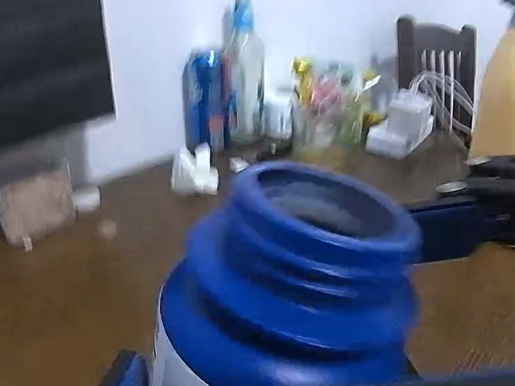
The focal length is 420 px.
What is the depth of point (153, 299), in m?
0.36
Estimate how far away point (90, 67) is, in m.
0.37
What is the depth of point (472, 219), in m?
0.11
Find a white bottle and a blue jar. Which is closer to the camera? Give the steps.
White bottle: at (245, 54), depth ≈ 61.1 cm
Blue jar: at (289, 289), depth ≈ 8.4 cm
Comparison: 8.4 < 61.1
Closer to the camera: blue jar
